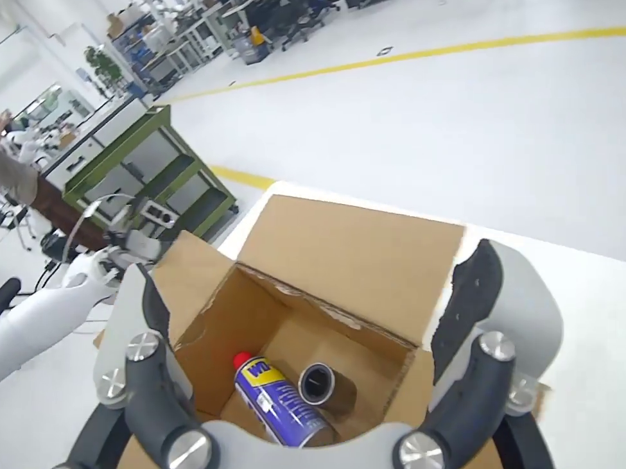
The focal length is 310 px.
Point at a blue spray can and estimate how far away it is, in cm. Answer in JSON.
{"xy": [277, 397], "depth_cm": 40.1}
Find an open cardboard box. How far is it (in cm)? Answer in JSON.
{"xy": [356, 251], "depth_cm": 34.5}
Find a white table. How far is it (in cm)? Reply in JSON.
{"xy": [625, 335], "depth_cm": 30.9}
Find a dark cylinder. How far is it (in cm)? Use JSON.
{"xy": [327, 390], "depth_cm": 36.6}
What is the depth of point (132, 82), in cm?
490.7
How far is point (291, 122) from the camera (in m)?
2.63
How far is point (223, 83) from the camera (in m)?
4.46
